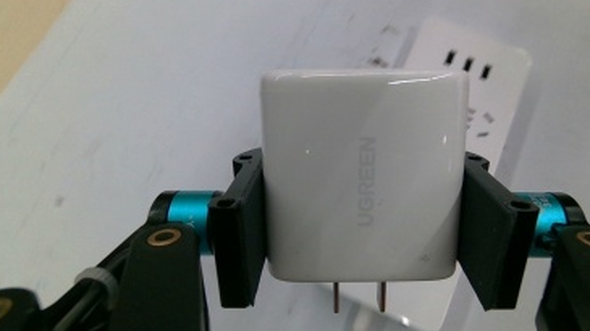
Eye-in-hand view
**Question:** Which way should the camera turn, right or left, for the power strip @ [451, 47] to still be visible after whatever is at the centre of the current view has left the frame?
**Answer:** right

**Question:** If each object's y is its pixel distance from the top edge of the image, which is farther from zero, the power strip or the white UGREEN charger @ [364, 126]?
**Answer:** the white UGREEN charger

